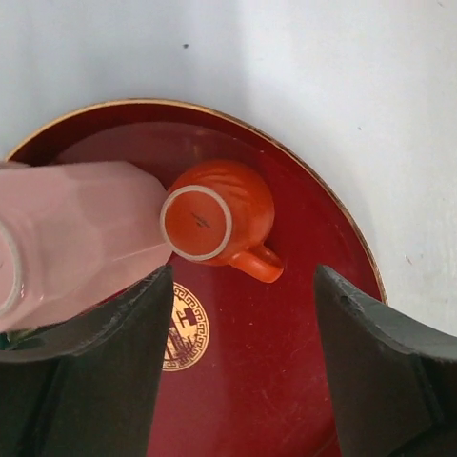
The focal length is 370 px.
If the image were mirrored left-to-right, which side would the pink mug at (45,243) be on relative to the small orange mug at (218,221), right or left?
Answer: right
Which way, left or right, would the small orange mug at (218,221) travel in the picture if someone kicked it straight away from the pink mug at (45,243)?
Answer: right
